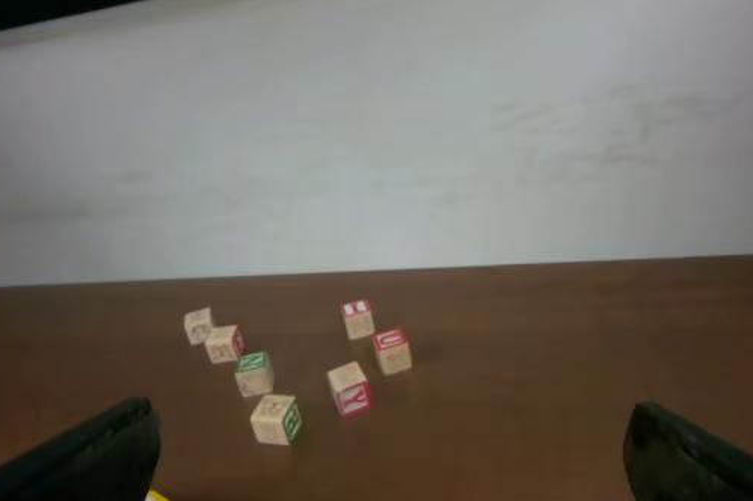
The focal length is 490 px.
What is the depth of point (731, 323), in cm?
47.5
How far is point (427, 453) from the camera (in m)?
0.387
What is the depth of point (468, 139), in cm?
59.3
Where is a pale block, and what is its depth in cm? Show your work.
Location: (275, 418)
Edges: (251, 419), (301, 419)
Apparent span = 301 − 251 = 50 px
Real span ≈ 4.2 cm
Depth = focal length × real span ÷ apparent span = 490 × 4.2 ÷ 50 = 41.2 cm
